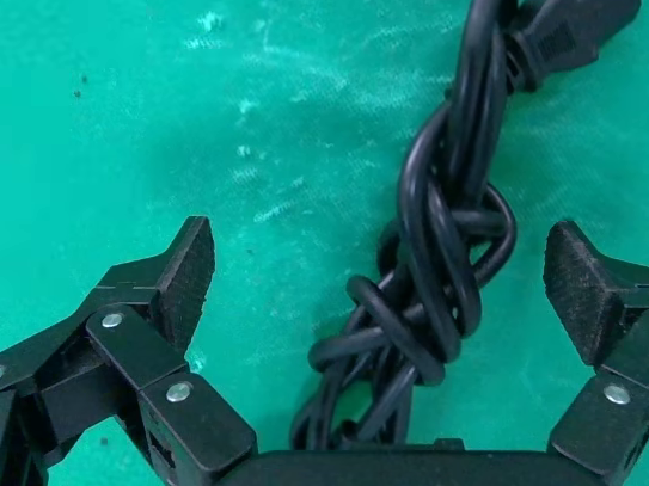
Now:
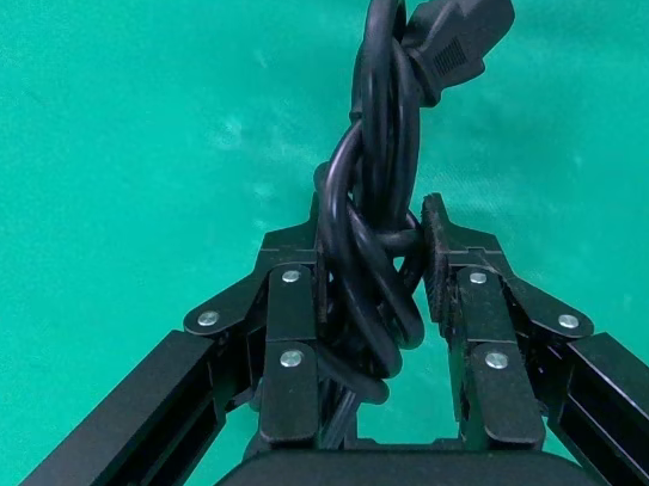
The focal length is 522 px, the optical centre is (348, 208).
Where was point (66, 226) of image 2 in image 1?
out of view
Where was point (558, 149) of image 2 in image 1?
[638, 63]
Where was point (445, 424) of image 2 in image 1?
[462, 405]
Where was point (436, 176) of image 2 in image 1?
hidden
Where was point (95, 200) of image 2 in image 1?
[33, 112]
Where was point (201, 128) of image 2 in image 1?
[165, 20]
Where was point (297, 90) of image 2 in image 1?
out of view
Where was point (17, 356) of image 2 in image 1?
out of view
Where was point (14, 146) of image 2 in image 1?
out of view
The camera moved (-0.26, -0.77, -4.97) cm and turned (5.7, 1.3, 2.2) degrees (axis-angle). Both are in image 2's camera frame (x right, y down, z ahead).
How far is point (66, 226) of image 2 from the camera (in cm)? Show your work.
Same point in image 1: out of view, so can't triangulate
Estimated depth ≈ 23.1 cm
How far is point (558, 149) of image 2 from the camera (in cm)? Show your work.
Same point in image 1: (638, 63)
Lens distortion: small
Without the rotation = (638, 63) rotated by (-5.7, -1.3, -2.2) degrees = (612, 109)
Shift in x = 612 − 558 = 54 px
Pixels from centre = 612 − 348 = 264 px
Depth = (focal length × move right − pixels from centre × move ahead) ÷ shift = (522 × (-0.26) − 264 × (-4.97)) ÷ 54 = (-135.72 − (-1312.08)) ÷ 54 = 1176.36 ÷ 54 = 21.8 cm
